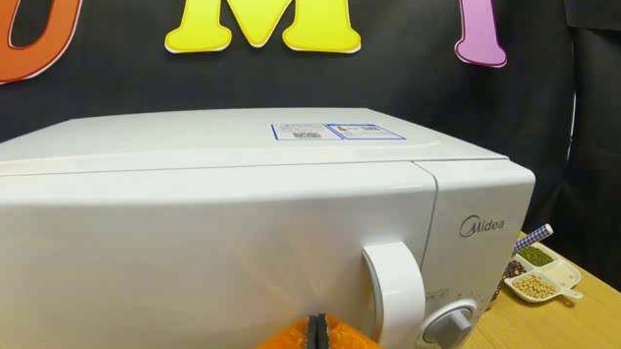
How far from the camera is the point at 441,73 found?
57.8cm

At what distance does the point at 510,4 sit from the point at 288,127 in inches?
30.12

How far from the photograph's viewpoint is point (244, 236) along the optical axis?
0.373 feet

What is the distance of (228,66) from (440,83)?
16.36 inches

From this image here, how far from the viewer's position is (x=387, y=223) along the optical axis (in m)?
0.12

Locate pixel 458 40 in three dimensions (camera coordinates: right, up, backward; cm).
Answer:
(31.4, 33.1, -56.7)

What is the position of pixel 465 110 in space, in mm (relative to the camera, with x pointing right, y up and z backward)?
(334, 160, -611)

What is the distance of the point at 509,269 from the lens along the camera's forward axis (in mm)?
379

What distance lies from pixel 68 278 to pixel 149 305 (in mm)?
43

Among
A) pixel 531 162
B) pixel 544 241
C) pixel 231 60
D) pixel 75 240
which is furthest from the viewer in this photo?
pixel 544 241

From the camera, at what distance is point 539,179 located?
28.11 inches

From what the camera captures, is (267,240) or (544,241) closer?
(267,240)

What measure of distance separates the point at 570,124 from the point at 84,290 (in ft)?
3.56

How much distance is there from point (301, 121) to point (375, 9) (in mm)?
436

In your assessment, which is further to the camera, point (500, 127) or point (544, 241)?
point (544, 241)

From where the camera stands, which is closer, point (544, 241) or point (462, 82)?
point (462, 82)

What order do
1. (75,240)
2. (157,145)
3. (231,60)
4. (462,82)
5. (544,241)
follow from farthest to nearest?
(544,241) > (462,82) > (231,60) > (157,145) > (75,240)

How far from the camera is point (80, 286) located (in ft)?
0.35

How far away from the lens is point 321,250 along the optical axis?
0.12 metres

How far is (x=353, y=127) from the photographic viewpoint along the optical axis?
0.23 m

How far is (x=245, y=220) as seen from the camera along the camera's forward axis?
0.11 m

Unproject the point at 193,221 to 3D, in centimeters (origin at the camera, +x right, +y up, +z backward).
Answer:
(-4.3, -1.9, -10.8)

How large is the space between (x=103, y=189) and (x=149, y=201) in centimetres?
2.2
